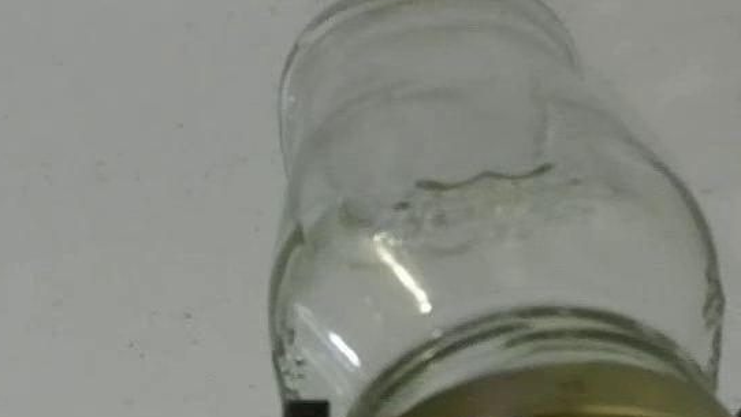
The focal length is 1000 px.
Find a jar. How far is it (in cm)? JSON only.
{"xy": [495, 300], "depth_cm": 15.5}
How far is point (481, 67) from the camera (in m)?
0.229
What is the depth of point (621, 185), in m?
0.169
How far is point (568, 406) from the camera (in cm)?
13.3
